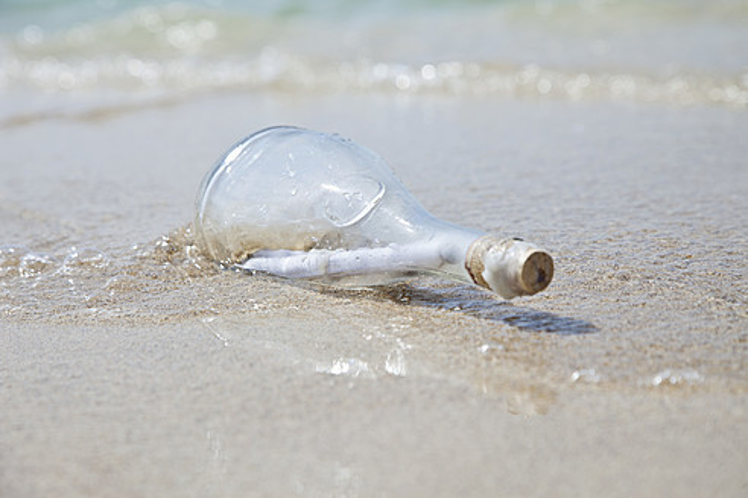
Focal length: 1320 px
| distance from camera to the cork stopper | 0.604 m |
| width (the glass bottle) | 0.073 m |
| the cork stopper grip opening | 0.027 m |
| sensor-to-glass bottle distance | 0.681 m |
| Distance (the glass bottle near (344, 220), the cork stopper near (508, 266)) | 0.112 m |
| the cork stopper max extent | 0.040 m |
